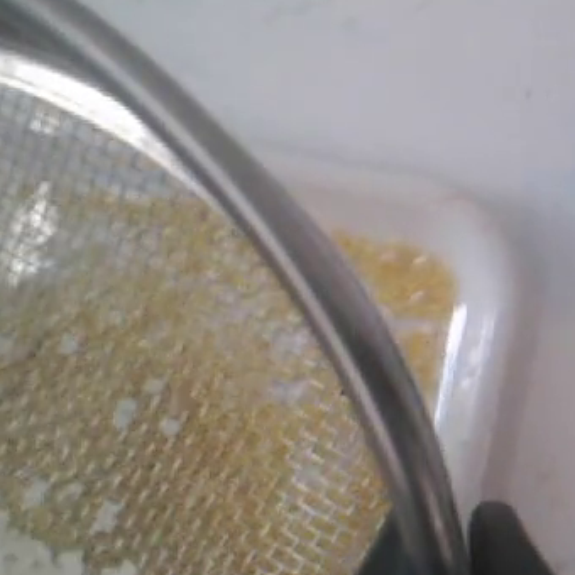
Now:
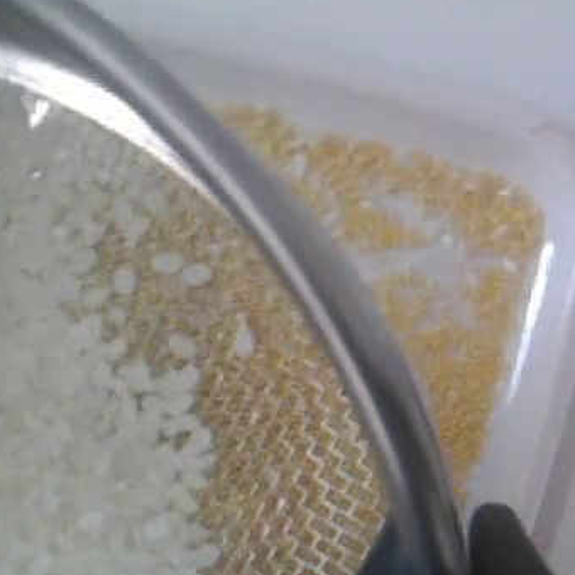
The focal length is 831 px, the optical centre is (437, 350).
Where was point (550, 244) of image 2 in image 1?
[463, 305]
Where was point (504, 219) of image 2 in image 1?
[420, 285]
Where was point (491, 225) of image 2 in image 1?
[408, 292]
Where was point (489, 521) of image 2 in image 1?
on the gripper
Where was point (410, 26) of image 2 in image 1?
[323, 117]
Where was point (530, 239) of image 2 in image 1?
[444, 302]
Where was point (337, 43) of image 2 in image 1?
[259, 135]
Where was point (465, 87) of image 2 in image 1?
[377, 168]
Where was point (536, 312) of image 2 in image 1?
[455, 367]
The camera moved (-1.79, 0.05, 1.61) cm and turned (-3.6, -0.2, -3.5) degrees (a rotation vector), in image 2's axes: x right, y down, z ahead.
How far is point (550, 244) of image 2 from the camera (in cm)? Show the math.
In image 1: (463, 305)
Lens distortion: small
Without the rotation = (463, 305) rotated by (3.6, 0.2, 3.5) degrees = (470, 254)
Parallax in x = 470 - 550 = -80 px
Pixels from centre = 470 - 437 = 33 px
Depth = (focal length · move right - pixels from centre · move ahead) / parallax = (831 · (-1.79) - 33 · 1.61) / (-80) = (-1487.49 - 53.13) / (-80) = -1540.62 / (-80) = 19.3 cm
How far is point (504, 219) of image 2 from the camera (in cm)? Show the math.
In image 1: (420, 285)
Lens distortion: small
Without the rotation = (420, 285) rotated by (3.6, 0.2, 3.5) degrees = (428, 231)
Parallax in x = 428 - 504 = -76 px
Pixels from centre = 428 - 437 = -9 px
Depth = (focal length · move right - pixels from centre · move ahead) / parallax = (831 · (-1.79) - (-9) · 1.61) / (-76) = (-1487.49 - (-14.49)) / (-76) = -1473 / (-76) = 19.4 cm
